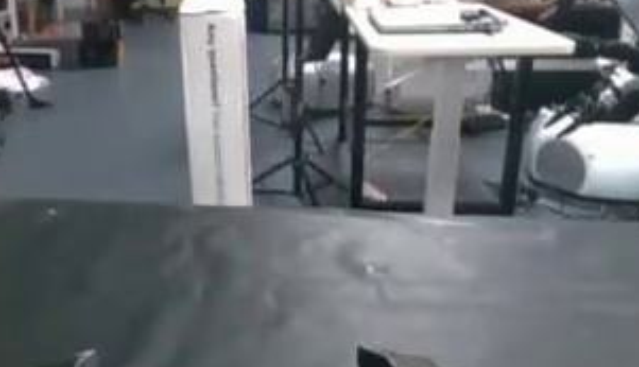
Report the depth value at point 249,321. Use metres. Approx. 0.455m
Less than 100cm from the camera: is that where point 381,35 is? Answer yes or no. No
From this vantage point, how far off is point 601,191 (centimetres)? Approx. 273.5cm
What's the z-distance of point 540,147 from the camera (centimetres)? Approx. 278.9cm
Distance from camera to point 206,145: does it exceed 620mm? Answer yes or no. Yes
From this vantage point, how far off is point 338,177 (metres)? Approx. 2.904m
